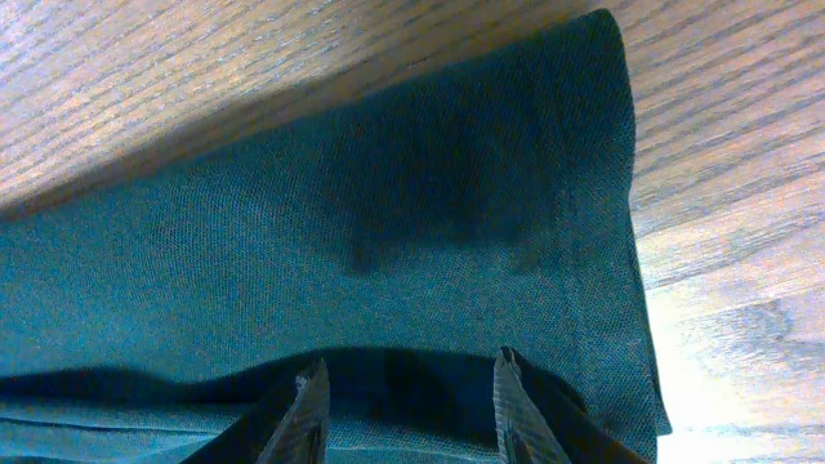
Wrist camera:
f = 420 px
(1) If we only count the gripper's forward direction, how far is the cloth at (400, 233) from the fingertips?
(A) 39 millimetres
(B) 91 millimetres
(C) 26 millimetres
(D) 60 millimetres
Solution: A
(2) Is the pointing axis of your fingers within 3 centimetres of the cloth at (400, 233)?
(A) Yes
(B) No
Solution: A
